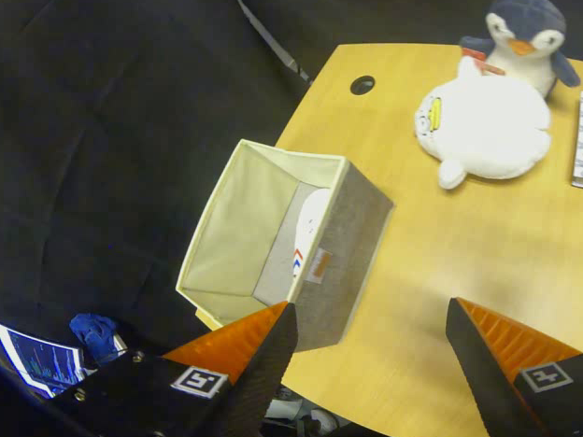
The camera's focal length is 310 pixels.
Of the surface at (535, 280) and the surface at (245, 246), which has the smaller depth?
It looks like the surface at (535, 280) is nearer.
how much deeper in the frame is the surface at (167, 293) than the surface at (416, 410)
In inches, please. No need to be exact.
Estimated 30 inches.
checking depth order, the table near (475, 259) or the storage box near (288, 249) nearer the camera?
The table is closer to the camera.
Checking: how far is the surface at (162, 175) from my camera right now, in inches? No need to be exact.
Its depth is about 37 inches.
